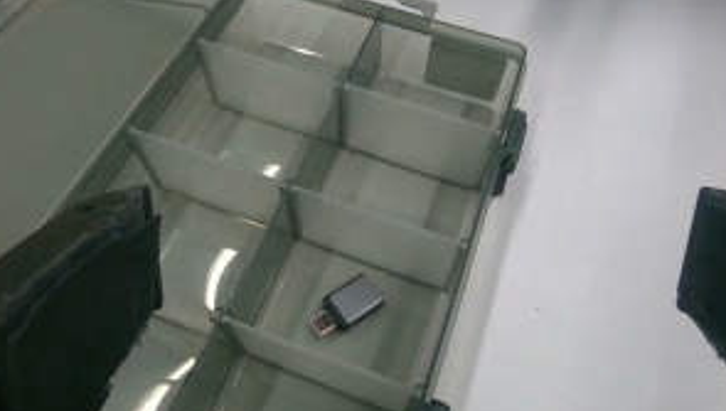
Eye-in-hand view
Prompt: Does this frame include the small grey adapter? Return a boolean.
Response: true

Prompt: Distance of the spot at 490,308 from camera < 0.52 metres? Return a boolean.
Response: true

